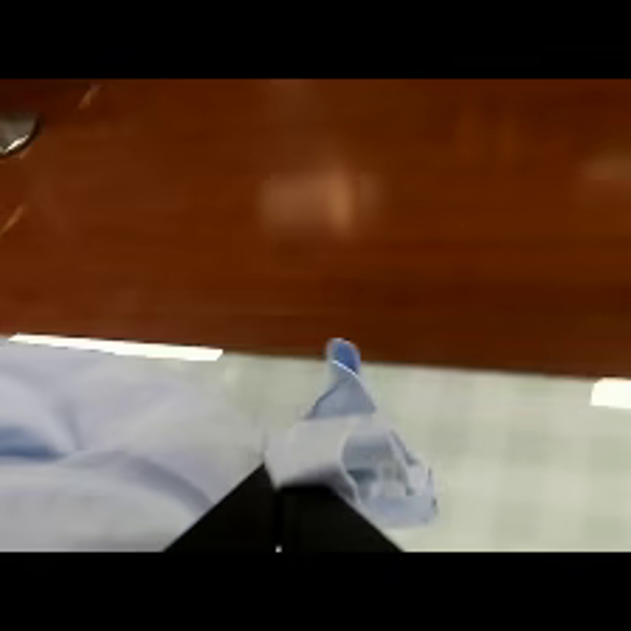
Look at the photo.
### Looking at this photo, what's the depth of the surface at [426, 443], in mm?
about 665mm

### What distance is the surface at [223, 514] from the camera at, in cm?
about 15.0cm

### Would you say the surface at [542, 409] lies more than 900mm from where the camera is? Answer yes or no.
no

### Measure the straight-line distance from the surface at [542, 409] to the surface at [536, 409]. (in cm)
about 0.5cm

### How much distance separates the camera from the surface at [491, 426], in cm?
about 65.5cm

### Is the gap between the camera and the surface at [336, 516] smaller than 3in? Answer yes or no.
no

